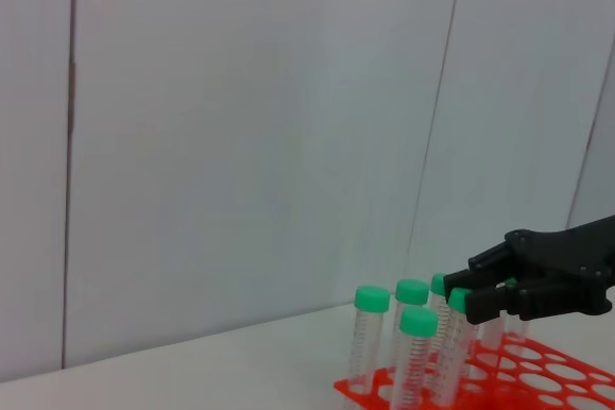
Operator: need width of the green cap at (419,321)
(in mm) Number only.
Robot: 19
